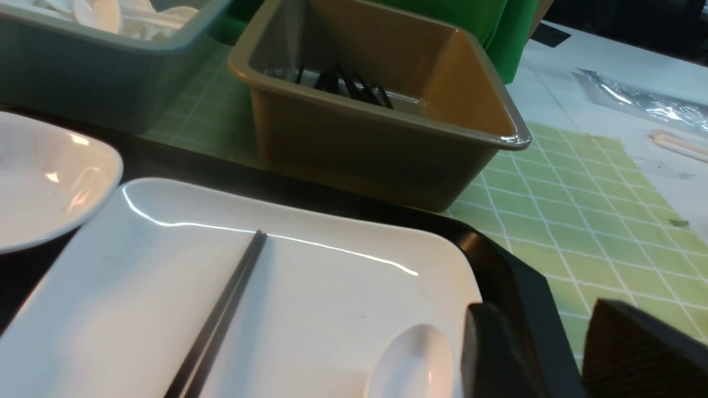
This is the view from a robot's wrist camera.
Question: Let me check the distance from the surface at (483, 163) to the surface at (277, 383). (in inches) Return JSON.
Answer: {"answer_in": 8.7}

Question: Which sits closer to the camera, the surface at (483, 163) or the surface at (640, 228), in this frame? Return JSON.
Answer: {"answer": "surface at (483, 163)"}

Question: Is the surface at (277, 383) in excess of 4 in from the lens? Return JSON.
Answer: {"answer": true}

